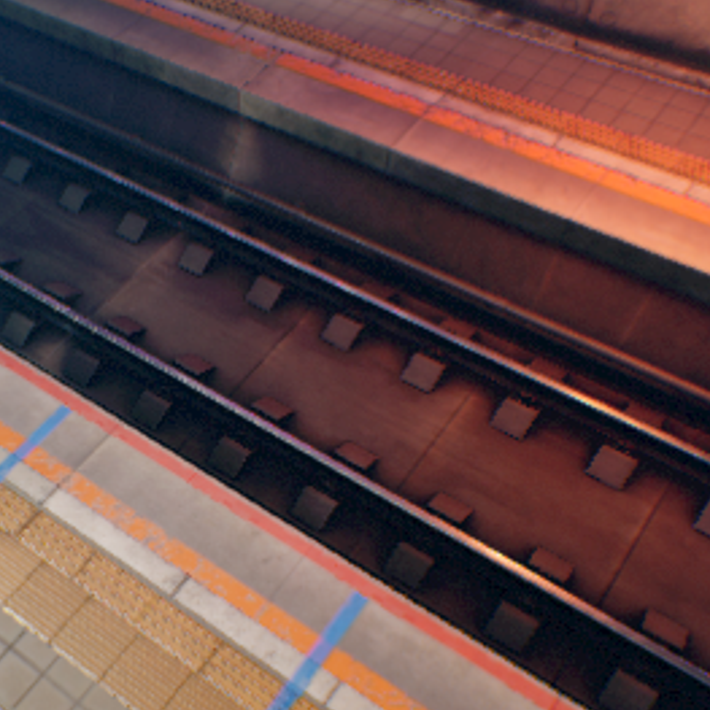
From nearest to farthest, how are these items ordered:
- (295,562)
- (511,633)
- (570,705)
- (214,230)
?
(570,705)
(295,562)
(511,633)
(214,230)

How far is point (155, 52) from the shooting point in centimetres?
1098

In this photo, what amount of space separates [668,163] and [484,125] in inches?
73.5

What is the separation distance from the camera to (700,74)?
10882 mm

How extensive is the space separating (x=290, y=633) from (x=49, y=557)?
197 cm

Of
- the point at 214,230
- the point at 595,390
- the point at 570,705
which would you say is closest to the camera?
the point at 570,705

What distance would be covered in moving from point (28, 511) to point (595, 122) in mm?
7380

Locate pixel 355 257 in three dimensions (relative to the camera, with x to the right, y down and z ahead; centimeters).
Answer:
(-9, -110, 1078)

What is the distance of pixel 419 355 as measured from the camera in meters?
9.55

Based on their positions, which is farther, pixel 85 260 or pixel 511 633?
pixel 85 260

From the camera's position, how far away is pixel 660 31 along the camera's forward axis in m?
10.9

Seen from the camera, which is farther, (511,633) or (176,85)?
(176,85)

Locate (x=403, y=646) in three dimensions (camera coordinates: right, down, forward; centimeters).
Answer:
(33, 214, 630)

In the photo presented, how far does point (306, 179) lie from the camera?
1076cm

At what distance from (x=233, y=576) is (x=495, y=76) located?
6.98 m

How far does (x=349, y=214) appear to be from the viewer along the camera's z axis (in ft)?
34.9

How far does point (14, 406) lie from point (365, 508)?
347cm

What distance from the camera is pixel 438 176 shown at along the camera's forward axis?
9.91 metres

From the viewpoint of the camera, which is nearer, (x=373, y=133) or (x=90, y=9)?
(x=373, y=133)

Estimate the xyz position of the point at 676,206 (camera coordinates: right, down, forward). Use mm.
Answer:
(3007, -1372, 9695)

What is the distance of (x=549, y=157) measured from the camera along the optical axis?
1007 centimetres

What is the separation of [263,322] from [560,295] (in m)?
3.12

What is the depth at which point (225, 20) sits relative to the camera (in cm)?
1149
